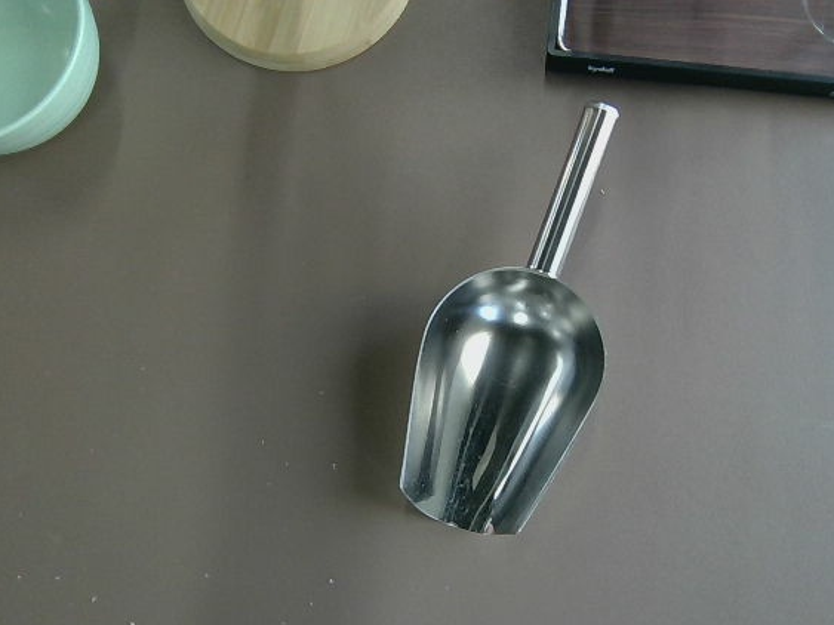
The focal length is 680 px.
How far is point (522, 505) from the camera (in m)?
0.366
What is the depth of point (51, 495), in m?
0.390
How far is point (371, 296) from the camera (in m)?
0.402
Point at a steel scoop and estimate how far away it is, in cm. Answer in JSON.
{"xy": [508, 369], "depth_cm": 37.5}
